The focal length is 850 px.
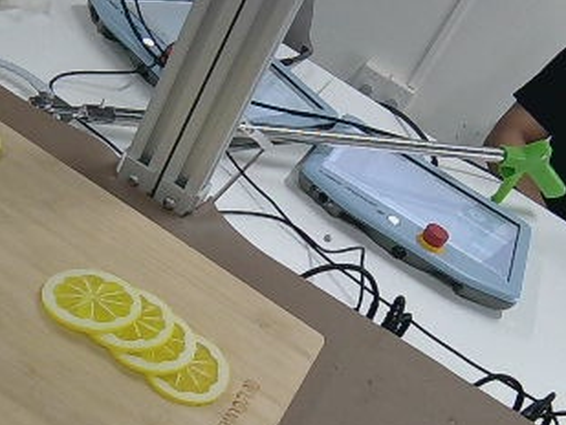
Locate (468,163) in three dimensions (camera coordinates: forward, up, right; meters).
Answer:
(1.251, 0.071, 0.272)

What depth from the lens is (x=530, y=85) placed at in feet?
5.445

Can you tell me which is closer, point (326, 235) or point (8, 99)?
point (8, 99)

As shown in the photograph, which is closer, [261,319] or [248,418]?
[248,418]

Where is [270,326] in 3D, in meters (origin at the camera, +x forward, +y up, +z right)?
(0.578, -0.079, -0.009)

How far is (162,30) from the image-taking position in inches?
42.81

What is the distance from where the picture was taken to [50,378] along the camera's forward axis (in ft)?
1.503

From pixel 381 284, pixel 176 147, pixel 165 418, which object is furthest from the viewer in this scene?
pixel 381 284

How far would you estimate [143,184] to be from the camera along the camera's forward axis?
648 millimetres

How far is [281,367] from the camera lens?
55.1cm

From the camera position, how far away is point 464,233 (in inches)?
41.14

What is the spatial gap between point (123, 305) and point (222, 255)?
13.2 centimetres

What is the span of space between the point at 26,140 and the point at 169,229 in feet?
0.392

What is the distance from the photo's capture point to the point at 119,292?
20.61 inches

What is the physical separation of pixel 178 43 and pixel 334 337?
0.240 meters

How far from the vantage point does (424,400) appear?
2.041 ft

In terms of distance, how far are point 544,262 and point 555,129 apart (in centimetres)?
51.8

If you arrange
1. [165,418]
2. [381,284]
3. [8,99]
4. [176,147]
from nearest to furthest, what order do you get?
[165,418]
[176,147]
[8,99]
[381,284]

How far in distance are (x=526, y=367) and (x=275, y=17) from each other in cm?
54.0

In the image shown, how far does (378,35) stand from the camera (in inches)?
99.38

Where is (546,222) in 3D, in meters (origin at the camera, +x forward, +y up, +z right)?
(1.268, -0.016, 0.395)

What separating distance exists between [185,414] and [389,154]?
0.697m

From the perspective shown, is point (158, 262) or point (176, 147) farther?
point (176, 147)
